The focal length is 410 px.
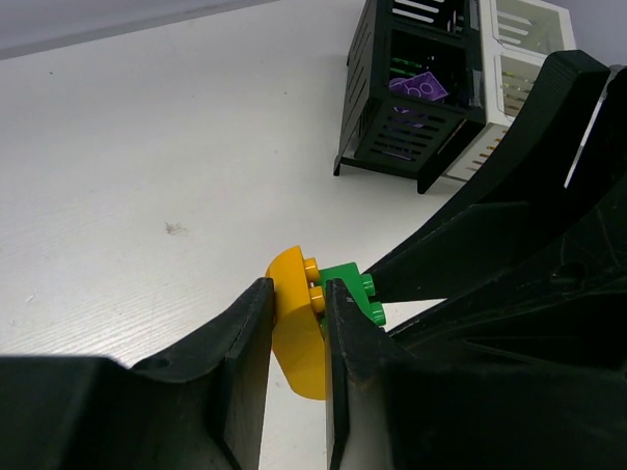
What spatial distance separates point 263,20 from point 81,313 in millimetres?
414

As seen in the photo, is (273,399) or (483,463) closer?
(483,463)

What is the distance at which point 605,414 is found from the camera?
3.1 centimetres

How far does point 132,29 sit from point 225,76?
0.133m

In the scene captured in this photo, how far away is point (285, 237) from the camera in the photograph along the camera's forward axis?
412 mm

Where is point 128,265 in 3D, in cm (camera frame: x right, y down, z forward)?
(-17.1, 2.8, 37.1)

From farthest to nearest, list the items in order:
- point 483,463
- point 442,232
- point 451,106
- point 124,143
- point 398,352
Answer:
point 124,143 > point 451,106 > point 442,232 > point 398,352 > point 483,463

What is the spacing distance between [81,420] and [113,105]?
0.474m

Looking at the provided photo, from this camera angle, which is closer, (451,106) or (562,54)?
(562,54)

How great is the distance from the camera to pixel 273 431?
340mm

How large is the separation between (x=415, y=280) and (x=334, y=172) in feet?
0.954

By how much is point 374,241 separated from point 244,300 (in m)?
0.323

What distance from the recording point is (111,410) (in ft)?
0.120

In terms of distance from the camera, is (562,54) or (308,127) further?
(308,127)

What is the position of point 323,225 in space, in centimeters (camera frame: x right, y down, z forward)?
(1.0, -1.0, 42.6)

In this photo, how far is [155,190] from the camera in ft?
1.329

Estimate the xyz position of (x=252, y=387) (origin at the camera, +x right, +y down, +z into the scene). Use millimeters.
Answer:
(-14, 36, 95)

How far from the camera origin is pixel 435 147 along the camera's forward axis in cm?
40.4

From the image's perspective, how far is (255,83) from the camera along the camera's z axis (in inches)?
19.00

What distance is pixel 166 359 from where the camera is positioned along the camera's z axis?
75 millimetres

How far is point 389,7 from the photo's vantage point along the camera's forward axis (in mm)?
383

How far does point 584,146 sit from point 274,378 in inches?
11.68

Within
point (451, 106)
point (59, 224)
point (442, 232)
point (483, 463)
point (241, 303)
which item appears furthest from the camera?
point (59, 224)
